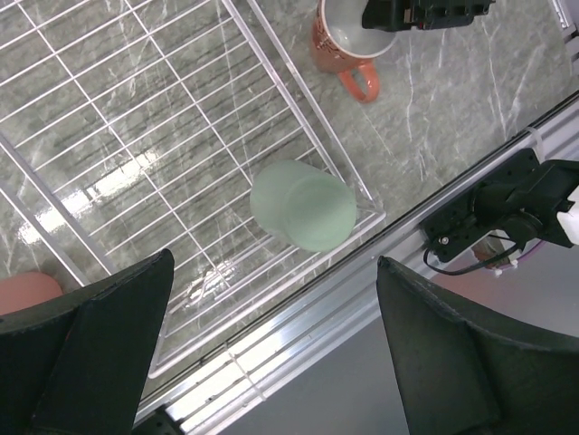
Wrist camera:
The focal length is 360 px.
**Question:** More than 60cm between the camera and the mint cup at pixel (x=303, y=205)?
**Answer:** no

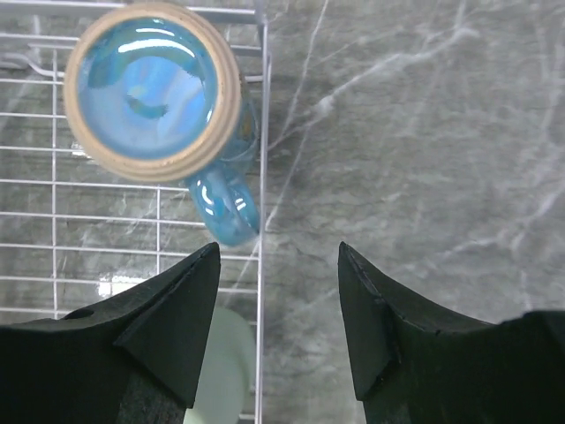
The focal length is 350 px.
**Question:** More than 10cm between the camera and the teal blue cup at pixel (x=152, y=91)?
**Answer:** yes

